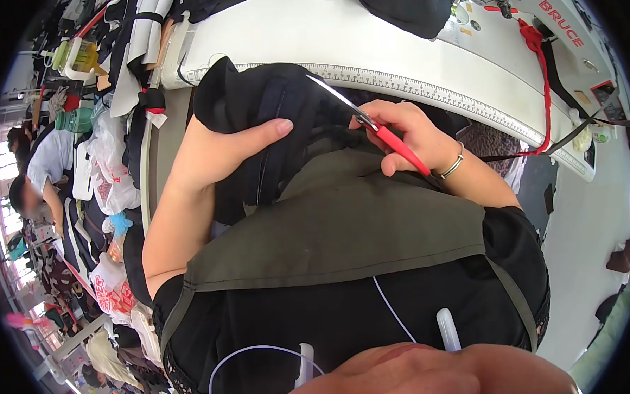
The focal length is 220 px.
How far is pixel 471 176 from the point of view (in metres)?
0.240

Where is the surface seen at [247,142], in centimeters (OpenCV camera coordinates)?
(-5.4, -4.5, 16.7)

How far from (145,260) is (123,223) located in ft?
1.249

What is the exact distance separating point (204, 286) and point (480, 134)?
1.084 meters

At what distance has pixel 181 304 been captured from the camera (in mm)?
169

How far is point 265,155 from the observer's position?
0.198 metres

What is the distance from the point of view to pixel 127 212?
1.464ft

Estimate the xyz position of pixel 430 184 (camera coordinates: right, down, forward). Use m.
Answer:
(0.187, -0.021, 0.315)

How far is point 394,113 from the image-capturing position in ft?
0.658

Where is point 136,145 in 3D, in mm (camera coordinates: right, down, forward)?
(-392, -115, 347)

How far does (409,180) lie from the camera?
0.319 m

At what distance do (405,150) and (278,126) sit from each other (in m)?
0.128

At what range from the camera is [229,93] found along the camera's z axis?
5.35 inches

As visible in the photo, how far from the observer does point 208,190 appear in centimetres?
20.8

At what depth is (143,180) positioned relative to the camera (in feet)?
1.195
